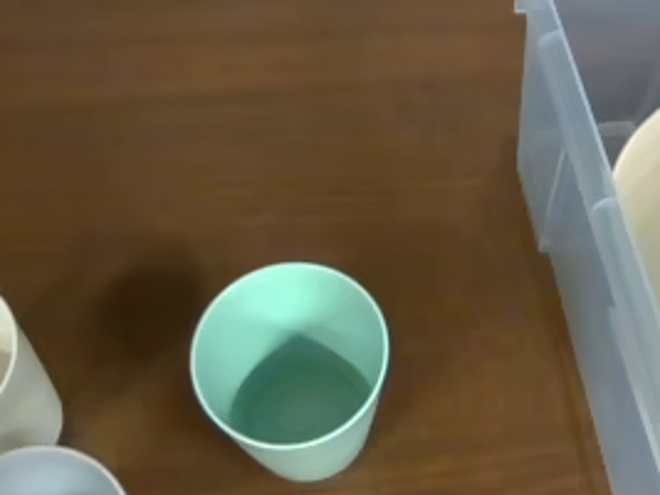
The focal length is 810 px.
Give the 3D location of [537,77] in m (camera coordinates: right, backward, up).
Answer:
(0.089, -0.342, 0.072)

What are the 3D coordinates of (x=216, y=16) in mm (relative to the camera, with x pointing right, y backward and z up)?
(-73, -540, 150)

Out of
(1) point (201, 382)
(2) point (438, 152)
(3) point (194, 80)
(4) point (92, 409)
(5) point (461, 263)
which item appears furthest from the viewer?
(3) point (194, 80)

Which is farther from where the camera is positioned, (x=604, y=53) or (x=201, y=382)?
(x=604, y=53)

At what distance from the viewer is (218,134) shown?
19.08 inches

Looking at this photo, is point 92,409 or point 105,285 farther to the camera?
point 105,285

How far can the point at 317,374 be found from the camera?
385mm

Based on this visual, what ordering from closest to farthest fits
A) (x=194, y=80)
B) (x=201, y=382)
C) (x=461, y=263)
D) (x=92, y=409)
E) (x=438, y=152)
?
(x=201, y=382) → (x=92, y=409) → (x=461, y=263) → (x=438, y=152) → (x=194, y=80)

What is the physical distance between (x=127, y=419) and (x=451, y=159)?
226 mm

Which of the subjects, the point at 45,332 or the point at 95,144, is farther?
the point at 95,144

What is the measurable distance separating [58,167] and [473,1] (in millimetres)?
282

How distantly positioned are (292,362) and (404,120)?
0.176m

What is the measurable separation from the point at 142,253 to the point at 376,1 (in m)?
0.232

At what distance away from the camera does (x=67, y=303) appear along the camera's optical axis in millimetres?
429

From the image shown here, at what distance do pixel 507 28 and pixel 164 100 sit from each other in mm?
221

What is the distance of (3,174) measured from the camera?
1.570 ft

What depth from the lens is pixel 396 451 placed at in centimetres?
37.2

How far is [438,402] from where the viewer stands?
1.260 ft

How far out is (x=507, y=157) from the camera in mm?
462

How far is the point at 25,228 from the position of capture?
0.457 meters

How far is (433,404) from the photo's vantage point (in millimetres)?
384

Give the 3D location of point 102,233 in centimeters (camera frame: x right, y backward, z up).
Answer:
(-12.4, -45.1, 0.7)

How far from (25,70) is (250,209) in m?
0.185
